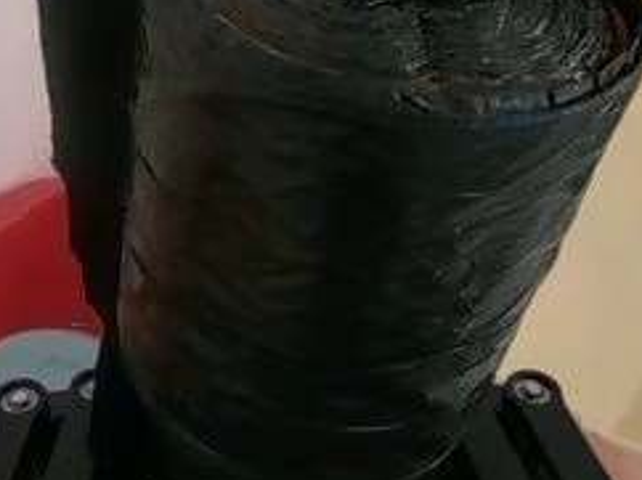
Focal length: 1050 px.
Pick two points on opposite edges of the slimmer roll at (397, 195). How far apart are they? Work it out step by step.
Real size ≈ 4.2 cm
Endpoints: (131, 178), (576, 208)
Size in the image = √((576 − 131)² + (208 − 178)²) = 446 px
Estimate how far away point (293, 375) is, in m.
0.10
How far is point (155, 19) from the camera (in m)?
0.09
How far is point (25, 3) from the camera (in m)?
0.32
